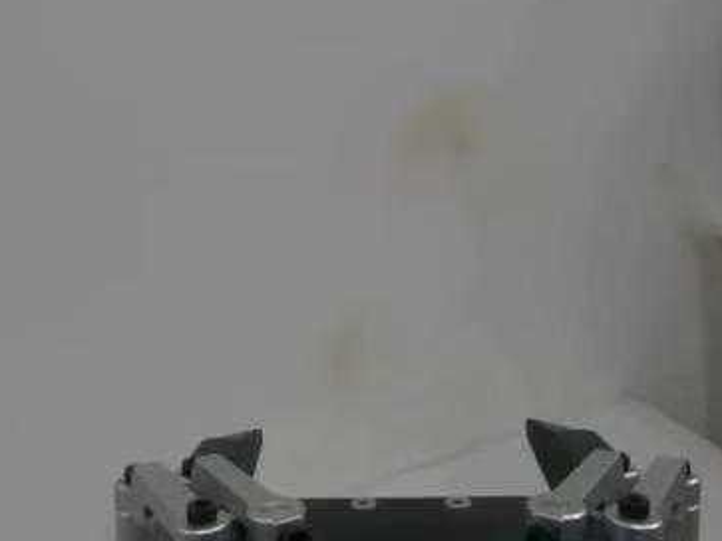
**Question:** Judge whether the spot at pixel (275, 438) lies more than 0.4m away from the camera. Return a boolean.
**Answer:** true

